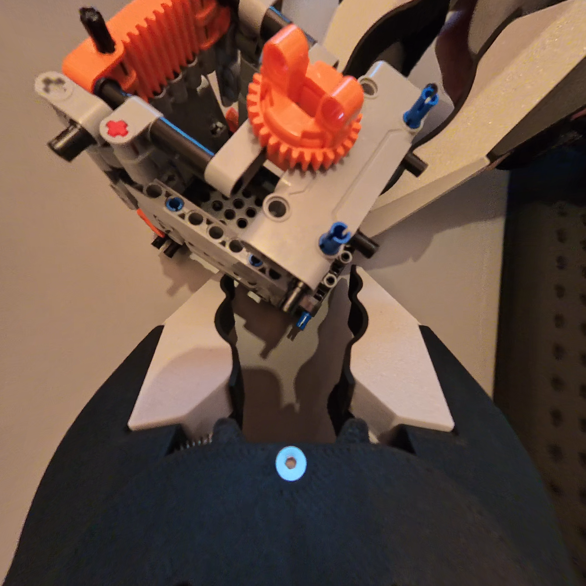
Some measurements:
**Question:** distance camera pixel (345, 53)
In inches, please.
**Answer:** 4.0 in

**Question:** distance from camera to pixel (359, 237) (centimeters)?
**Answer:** 8.0 cm

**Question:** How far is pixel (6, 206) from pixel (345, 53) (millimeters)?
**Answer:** 189 mm

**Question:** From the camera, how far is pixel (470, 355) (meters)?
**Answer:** 0.178 m

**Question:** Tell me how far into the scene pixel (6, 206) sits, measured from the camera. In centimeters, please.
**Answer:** 13.5 cm

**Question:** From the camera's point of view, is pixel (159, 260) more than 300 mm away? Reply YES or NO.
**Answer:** NO

